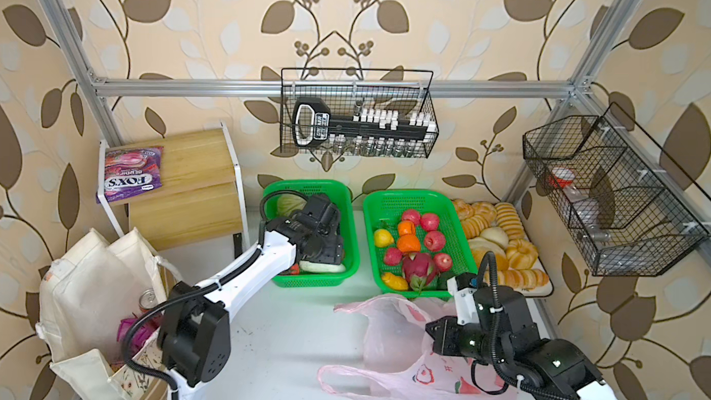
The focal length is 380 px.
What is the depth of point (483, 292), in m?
0.578
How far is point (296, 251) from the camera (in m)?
0.643
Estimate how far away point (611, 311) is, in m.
0.847
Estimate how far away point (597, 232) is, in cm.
73.6
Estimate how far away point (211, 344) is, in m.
0.501
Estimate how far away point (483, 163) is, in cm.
112.6
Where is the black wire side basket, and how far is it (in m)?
(631, 211), 0.738 m
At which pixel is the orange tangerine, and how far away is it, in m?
(408, 242), 1.062 m
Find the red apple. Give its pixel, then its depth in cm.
(435, 241), 106.8 cm
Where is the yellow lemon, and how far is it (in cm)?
(382, 238), 109.1 cm
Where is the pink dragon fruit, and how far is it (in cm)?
(419, 268), 96.7 cm
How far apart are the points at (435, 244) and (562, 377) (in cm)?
61.9
